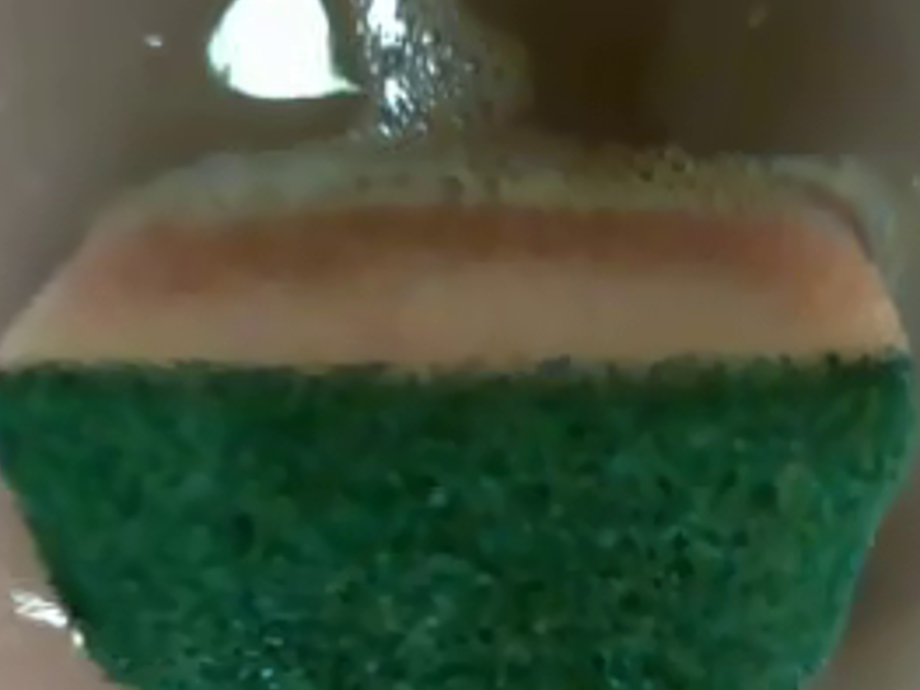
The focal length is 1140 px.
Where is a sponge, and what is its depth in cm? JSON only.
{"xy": [453, 401], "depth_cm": 6.8}
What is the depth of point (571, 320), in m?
0.070
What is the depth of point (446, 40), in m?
0.077
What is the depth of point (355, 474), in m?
0.070
